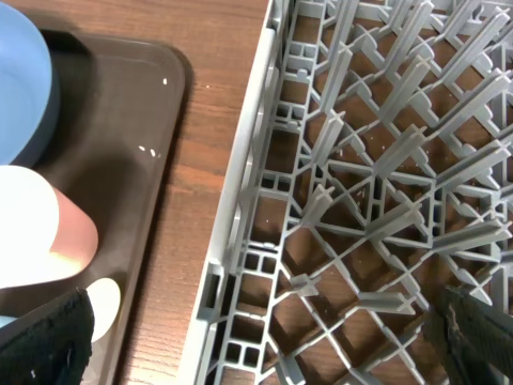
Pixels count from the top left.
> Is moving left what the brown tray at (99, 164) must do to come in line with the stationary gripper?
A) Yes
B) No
B
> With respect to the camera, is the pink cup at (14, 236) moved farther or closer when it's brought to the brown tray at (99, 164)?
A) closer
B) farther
B
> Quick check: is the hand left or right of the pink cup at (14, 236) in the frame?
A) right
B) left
A
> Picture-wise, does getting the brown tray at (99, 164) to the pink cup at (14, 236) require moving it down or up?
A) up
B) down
B
